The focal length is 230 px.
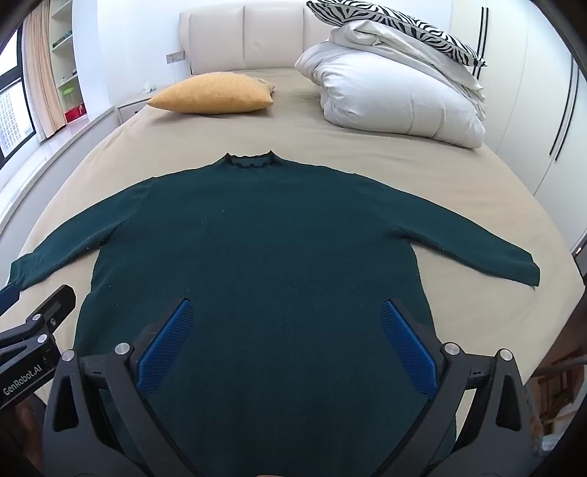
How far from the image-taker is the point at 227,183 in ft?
1.201

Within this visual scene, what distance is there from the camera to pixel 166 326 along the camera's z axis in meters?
0.081

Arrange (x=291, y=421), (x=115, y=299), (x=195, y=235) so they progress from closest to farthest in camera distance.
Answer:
(x=291, y=421)
(x=115, y=299)
(x=195, y=235)

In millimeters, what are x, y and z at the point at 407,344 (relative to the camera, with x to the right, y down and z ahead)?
(51, 46, 76)

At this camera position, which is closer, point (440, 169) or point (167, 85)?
point (440, 169)

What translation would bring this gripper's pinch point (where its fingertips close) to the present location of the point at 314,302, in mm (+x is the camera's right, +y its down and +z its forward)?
(30, 36, 105)

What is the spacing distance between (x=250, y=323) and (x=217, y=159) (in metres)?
0.352

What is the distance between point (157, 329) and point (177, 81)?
235.0 centimetres

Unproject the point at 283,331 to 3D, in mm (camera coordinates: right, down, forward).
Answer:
(-2, 96, 212)

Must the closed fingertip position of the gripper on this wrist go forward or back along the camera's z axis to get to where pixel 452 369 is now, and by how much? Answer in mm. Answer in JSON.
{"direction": "back", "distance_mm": 78}

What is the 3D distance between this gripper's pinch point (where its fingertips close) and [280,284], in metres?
0.120

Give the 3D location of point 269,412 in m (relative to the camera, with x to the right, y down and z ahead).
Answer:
(-0.014, 0.158, 0.155)

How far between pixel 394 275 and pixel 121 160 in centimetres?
65.1

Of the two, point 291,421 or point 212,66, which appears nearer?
point 291,421

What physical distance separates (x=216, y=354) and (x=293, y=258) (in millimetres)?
143

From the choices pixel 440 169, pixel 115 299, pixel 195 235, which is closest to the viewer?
pixel 115 299

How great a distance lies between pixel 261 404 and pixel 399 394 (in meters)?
0.133

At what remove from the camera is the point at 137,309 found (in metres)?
0.207

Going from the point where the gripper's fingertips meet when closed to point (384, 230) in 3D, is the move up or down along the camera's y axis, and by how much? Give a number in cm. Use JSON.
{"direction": "up", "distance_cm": 4.4}

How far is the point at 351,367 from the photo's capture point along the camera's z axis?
7.23 inches

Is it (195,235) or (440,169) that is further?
(440,169)

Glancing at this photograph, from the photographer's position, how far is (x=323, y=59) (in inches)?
21.70

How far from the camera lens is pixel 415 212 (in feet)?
1.103

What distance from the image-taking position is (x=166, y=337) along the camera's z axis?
0.079 metres

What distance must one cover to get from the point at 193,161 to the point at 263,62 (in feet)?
5.311

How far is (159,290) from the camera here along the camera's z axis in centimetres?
22.8

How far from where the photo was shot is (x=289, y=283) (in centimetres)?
24.9
